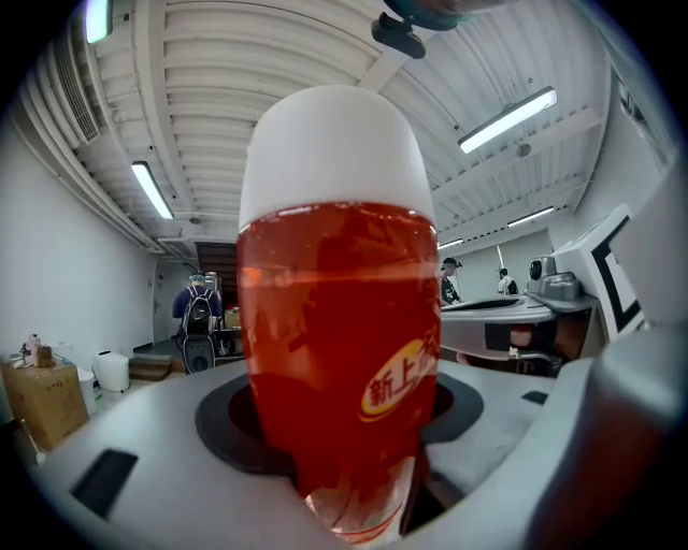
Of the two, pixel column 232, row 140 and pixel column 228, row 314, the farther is pixel column 228, row 314.
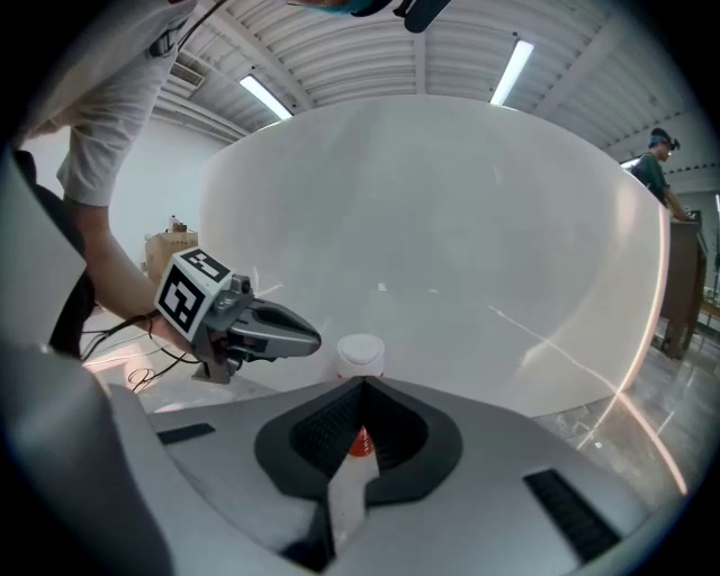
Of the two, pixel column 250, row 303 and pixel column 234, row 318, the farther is pixel column 250, row 303.
